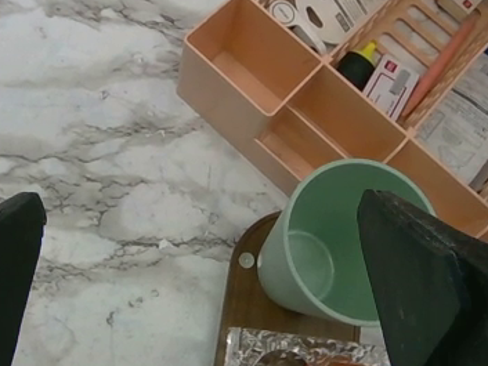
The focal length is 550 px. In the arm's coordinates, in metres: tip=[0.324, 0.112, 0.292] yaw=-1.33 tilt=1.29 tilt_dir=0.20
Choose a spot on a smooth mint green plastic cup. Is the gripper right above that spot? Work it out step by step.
Smooth mint green plastic cup: pixel (310, 265)
Where the gripper would land: (158, 304)
Gap right in the image ≈ 0.109 m
Gap up in the image ≈ 0.025 m
Image right, in the arm's axes = (cos(yaw), sin(yaw)) = (cos(-1.33), sin(-1.33)) = (0.238, -0.971)
Image up, in the arm's axes = (-sin(yaw), cos(yaw)) = (0.971, 0.238)
Move = gap right × image right + gap up × image up = 0.109 × (0.238, -0.971) + 0.025 × (0.971, 0.238) = (0.050, -0.100) m
New position = tip + move = (0.324, 0.112) + (0.050, -0.100) = (0.374, 0.012) m
Distance to move = √(0.050² + (-0.100)²) = 0.112 m
Lined up (within 0.02 m)? 0.112 ≥ 0.02, so no
